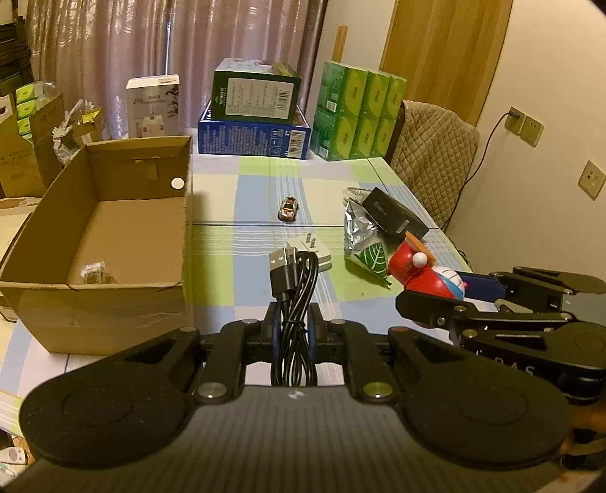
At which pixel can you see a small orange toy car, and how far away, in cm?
[288, 209], 52.3 cm

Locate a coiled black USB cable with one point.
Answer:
(293, 300)

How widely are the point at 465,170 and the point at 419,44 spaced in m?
0.539

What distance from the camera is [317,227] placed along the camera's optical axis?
525 mm

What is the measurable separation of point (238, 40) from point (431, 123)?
1.150m

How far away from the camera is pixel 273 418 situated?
51 mm

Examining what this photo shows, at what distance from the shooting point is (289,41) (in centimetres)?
127.3

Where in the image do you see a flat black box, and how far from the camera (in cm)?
(394, 216), 44.8 cm

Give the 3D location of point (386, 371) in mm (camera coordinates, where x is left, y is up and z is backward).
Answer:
(-24, -35, -66)

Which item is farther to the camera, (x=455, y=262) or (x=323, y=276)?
(x=455, y=262)

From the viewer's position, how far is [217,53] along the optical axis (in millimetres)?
1295

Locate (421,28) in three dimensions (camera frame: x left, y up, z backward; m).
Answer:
(-0.403, 0.677, -0.649)

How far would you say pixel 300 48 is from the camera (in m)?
1.315

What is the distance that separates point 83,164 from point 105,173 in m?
0.053

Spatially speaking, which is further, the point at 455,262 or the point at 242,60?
the point at 242,60

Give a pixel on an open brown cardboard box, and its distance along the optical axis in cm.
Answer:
(113, 228), 42.3 cm

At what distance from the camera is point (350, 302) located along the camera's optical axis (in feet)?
1.315

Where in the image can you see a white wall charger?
(318, 250)

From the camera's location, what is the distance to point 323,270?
1.448ft

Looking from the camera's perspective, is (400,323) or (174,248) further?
(174,248)

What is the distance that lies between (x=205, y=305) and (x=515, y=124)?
1113 millimetres

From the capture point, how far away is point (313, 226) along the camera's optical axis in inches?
20.64
